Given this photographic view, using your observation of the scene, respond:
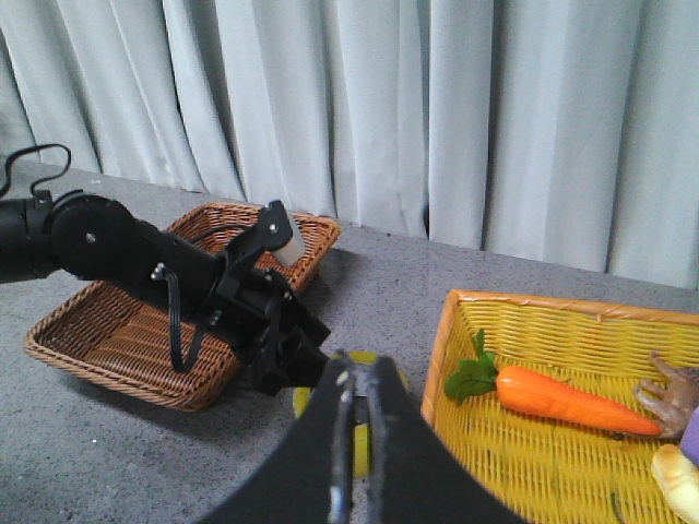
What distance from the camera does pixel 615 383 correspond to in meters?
0.536

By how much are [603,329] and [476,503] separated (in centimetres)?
53.7

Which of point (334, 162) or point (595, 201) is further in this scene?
point (334, 162)

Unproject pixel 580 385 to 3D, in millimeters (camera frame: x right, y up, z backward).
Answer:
(225, -134, -535)

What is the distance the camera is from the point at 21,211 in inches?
13.73

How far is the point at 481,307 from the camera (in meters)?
0.575

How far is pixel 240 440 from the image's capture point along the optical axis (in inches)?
20.63

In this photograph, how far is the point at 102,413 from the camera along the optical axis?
567 millimetres

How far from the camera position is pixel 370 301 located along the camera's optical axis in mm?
686

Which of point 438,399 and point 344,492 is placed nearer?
point 344,492

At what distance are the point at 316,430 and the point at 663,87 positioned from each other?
629 millimetres

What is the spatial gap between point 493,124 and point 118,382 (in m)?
0.521

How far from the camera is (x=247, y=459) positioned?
19.96 inches

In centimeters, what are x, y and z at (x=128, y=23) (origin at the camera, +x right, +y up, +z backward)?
(-33.5, 33.8, -80.2)

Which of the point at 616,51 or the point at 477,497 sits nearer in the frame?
the point at 477,497

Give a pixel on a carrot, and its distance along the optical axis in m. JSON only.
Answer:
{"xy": [557, 399], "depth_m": 0.487}

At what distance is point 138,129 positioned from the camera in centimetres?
96.3

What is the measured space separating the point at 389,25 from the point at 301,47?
0.138 meters

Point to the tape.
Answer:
[303, 401]
